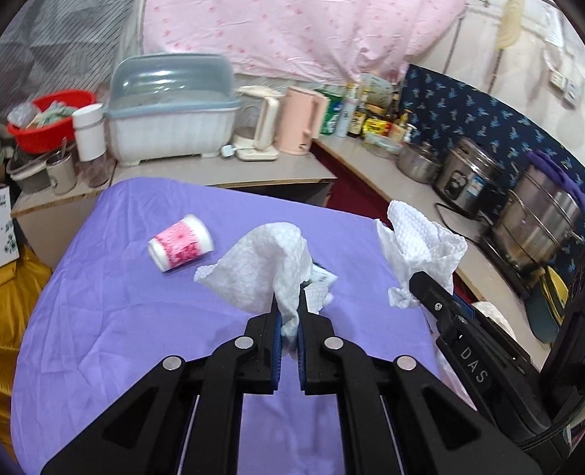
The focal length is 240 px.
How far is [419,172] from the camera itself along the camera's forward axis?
0.804 metres

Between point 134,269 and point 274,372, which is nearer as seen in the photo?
point 274,372

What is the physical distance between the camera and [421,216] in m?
0.177

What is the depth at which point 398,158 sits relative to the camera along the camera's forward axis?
33.68 inches

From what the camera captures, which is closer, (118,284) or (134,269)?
(118,284)

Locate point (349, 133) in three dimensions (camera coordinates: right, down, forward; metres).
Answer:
(0.269, -0.487, 1.006)

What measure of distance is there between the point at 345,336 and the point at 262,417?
0.171m

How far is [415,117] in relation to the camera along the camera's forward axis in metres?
1.039

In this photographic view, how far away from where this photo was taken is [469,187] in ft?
2.168

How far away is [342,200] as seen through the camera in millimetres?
875

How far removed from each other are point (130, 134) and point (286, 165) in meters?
0.496

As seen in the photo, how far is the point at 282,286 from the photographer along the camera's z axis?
108 mm

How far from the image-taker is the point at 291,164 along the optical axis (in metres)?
0.763

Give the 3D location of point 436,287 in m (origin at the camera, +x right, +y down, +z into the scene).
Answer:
(0.098, 0.034, 0.137)

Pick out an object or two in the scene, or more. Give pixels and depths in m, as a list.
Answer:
- pink-printed paper cup (180, 247): 0.309 m
- wrinkled purple tablecloth (116, 313): 0.243 m

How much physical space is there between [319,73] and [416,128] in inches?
24.45

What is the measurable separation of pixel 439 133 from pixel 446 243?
1146 mm

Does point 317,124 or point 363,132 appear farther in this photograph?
point 363,132
